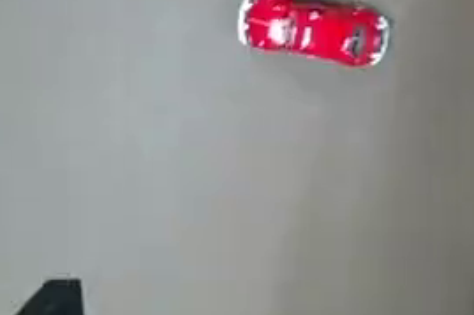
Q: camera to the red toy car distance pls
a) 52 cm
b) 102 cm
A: a) 52 cm
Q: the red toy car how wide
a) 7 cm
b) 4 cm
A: b) 4 cm
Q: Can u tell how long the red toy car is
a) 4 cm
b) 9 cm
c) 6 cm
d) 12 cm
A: d) 12 cm
